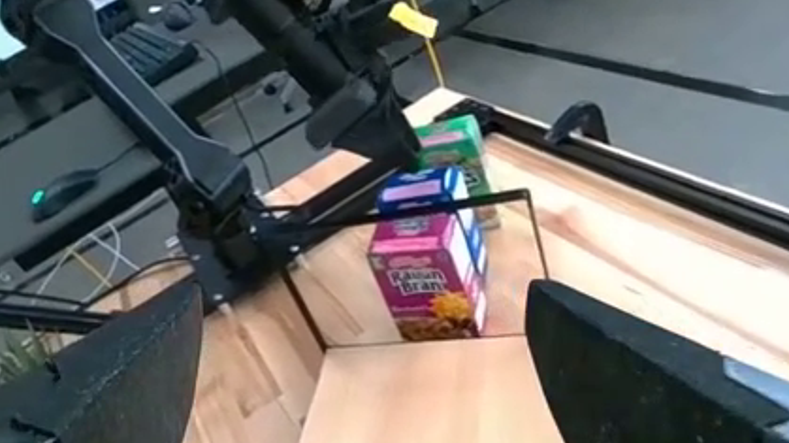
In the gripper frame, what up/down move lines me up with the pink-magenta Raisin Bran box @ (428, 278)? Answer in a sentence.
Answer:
The gripper should go 18.3 centimeters down.
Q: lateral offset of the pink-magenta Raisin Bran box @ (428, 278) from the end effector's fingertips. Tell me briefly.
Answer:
Just about 8.3 centimeters to the right.
